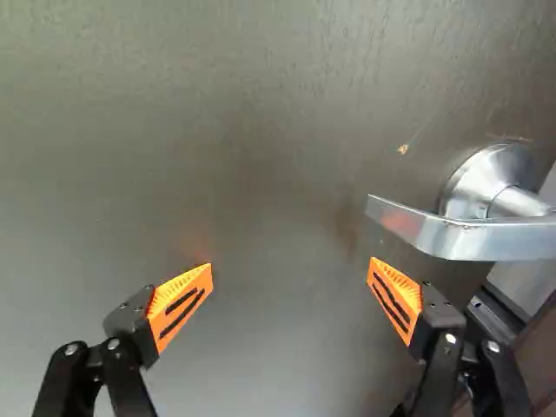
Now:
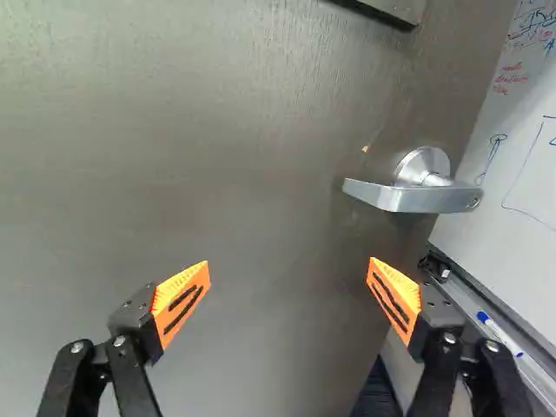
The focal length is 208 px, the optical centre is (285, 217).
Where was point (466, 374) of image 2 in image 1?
on the gripper
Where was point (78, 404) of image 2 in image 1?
on the gripper
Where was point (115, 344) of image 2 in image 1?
on the gripper
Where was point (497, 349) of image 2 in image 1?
on the gripper
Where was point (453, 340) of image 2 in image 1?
on the gripper
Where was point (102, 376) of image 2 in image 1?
on the gripper
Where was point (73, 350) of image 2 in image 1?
on the gripper
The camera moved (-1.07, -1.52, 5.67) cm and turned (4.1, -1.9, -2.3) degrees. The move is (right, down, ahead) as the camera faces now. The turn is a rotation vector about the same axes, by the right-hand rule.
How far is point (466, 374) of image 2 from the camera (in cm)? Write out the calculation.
In image 1: it moves with the camera, so can't triangulate
Estimated depth ≈ 10.3 cm
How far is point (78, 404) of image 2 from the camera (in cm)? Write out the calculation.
In image 1: it moves with the camera, so can't triangulate
Estimated depth ≈ 7.7 cm
